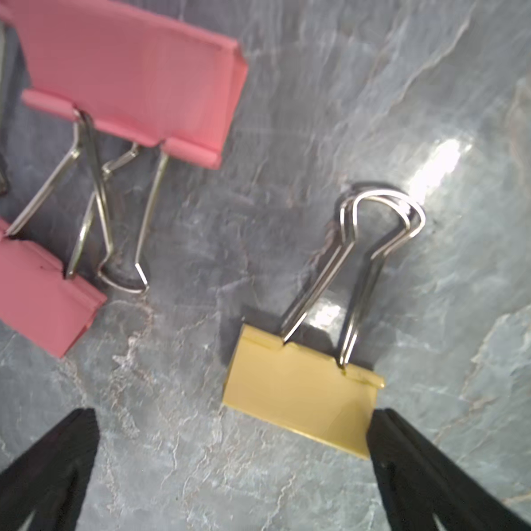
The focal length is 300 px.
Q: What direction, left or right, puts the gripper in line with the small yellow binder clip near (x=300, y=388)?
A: right
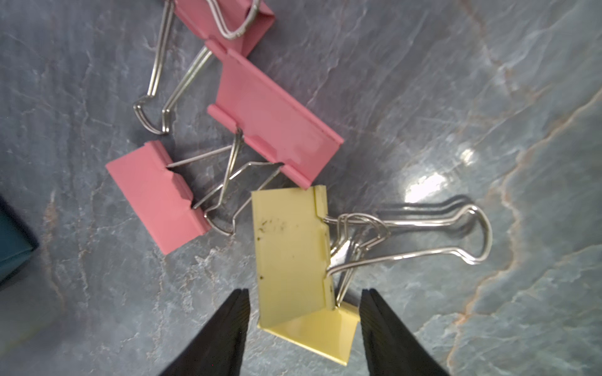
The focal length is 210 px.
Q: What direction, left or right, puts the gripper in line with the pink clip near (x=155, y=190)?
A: left
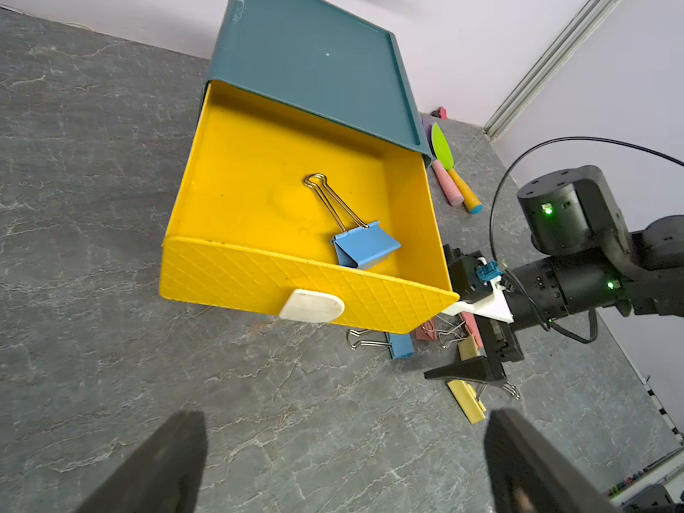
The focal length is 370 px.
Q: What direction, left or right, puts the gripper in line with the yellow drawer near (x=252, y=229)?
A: left
